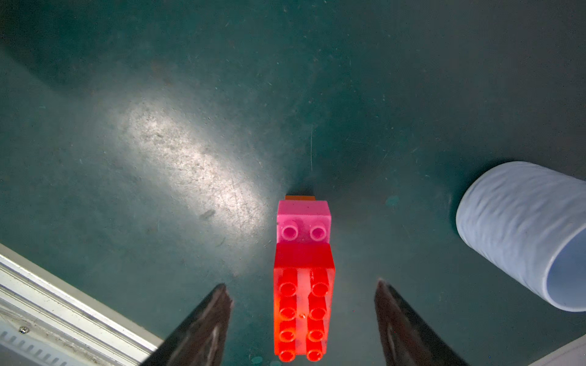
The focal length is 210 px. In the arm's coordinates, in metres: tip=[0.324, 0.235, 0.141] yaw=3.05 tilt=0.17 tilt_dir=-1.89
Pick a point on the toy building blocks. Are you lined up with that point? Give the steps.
Toy building blocks: at (304, 285)
Going straight down, the gripper lands at: (295, 272)
Error right in the picture ≈ 0.005 m
Error up in the picture ≈ -0.008 m
Picture right, in the arm's axes = (cos(yaw), sin(yaw)) = (cos(3.05), sin(3.05)) = (-0.996, 0.091)
Picture up, in the arm's axes = (-sin(yaw), cos(yaw)) = (-0.091, -0.996)
Move = error right × picture right + error up × picture up = 0.005 × (-0.996, 0.091) + (-0.008) × (-0.091, -0.996) = (-0.004, 0.008) m
New position = tip + move = (0.324, 0.235) + (-0.004, 0.008) = (0.320, 0.243) m
Length of the move = √((-0.004)² + 0.008²) = 0.009 m
Lined up (within 0.02 m)? 0.009 < 0.02, so yes
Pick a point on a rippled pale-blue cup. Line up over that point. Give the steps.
Rippled pale-blue cup: at (519, 228)
Going straight down, the gripper lands at: (295, 272)
Error right in the picture ≈ 0.197 m
Error up in the picture ≈ -0.011 m, ignoring height (the point only appears above the landing spot because of the viewpoint)
Picture right, in the arm's axes = (cos(yaw), sin(yaw)) = (cos(3.05), sin(3.05)) = (-0.996, 0.091)
Picture up, in the arm's axes = (-sin(yaw), cos(yaw)) = (-0.091, -0.996)
Move = error right × picture right + error up × picture up = 0.197 × (-0.996, 0.091) + (-0.011) × (-0.091, -0.996) = (-0.195, 0.029) m
New position = tip + move = (0.324, 0.235) + (-0.195, 0.029) = (0.129, 0.264) m
Length of the move = √((-0.195)² + 0.029²) = 0.197 m
Lined up before the move (within 0.02 m)? 0.197 ≥ 0.02, so no
